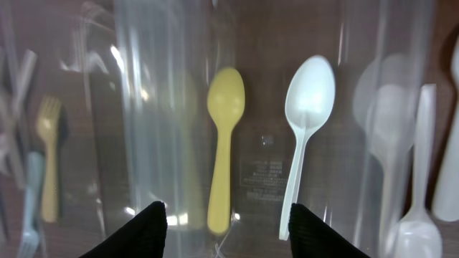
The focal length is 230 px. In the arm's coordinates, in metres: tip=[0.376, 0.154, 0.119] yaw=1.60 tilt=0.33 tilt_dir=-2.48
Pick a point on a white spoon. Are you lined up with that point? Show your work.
White spoon: at (310, 99)
Spot straight below the gripper: (254, 144)
Gap right in the image ≈ 0.044 m
Gap up in the image ≈ 0.043 m
Image right, in the arm's axes = (cos(yaw), sin(yaw)) = (cos(1.60), sin(1.60)) = (-0.029, 1.000)
Image up, in the arm's axes = (-sin(yaw), cos(yaw)) = (-1.000, -0.029)
Move = gap right × image right + gap up × image up = 0.044 × (-0.029, 1.000) + 0.043 × (-1.000, -0.029) = (-0.044, 0.043) m
Target = tip + move = (0.376, 0.154) + (-0.044, 0.043) = (0.332, 0.197) m
Length of the move = √((-0.044)² + 0.043²) = 0.062 m
Lined up (within 0.02 m)? 0.062 ≥ 0.02, so no
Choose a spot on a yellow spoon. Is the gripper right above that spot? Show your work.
Yellow spoon: at (226, 95)
Spot straight below the gripper: (254, 144)
Gap right in the image ≈ -0.023 m
Gap up in the image ≈ 0.045 m
Image right, in the arm's axes = (cos(yaw), sin(yaw)) = (cos(1.60), sin(1.60)) = (-0.029, 1.000)
Image up, in the arm's axes = (-sin(yaw), cos(yaw)) = (-1.000, -0.029)
Move = gap right × image right + gap up × image up = -0.023 × (-0.029, 1.000) + 0.045 × (-1.000, -0.029) = (-0.044, -0.024) m
Target = tip + move = (0.376, 0.154) + (-0.044, -0.024) = (0.332, 0.130) m
Length of the move = √((-0.044)² + (-0.024)²) = 0.050 m
Lined up (within 0.02 m)? 0.050 ≥ 0.02, so no
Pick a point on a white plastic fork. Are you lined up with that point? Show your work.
White plastic fork: at (36, 160)
Spot straight below the gripper: (254, 144)
Gap right in the image ≈ -0.258 m
Gap up in the image ≈ -0.034 m
Image right, in the arm's axes = (cos(yaw), sin(yaw)) = (cos(1.60), sin(1.60)) = (-0.029, 1.000)
Image up, in the arm's axes = (-sin(yaw), cos(yaw)) = (-1.000, -0.029)
Move = gap right × image right + gap up × image up = -0.258 × (-0.029, 1.000) + (-0.034) × (-1.000, -0.029) = (0.041, -0.257) m
Target = tip + move = (0.376, 0.154) + (0.041, -0.257) = (0.417, -0.103) m
Length of the move = √(0.041² + (-0.257)²) = 0.260 m
Lined up (within 0.02 m)? 0.260 ≥ 0.02, so no
